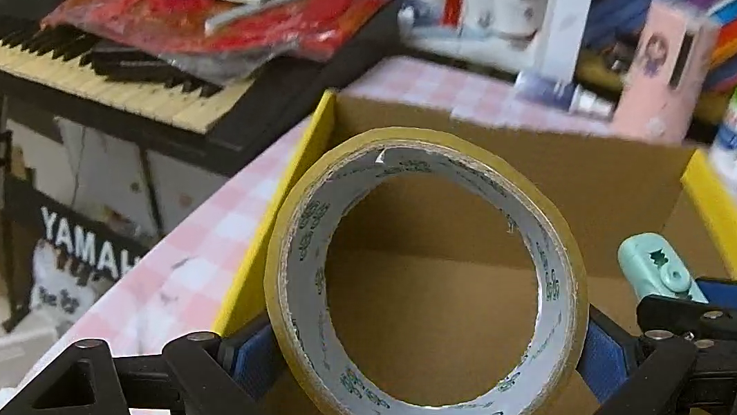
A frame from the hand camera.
Should a planner that only sees the right half of the picture be able to grasp the keyboard at (210, 133)?
(A) no
(B) yes
A

Scanning this image right to left, as in Arabic, would you reach the keyboard at (210, 133) after or before the centre?
(A) after
(B) before
A

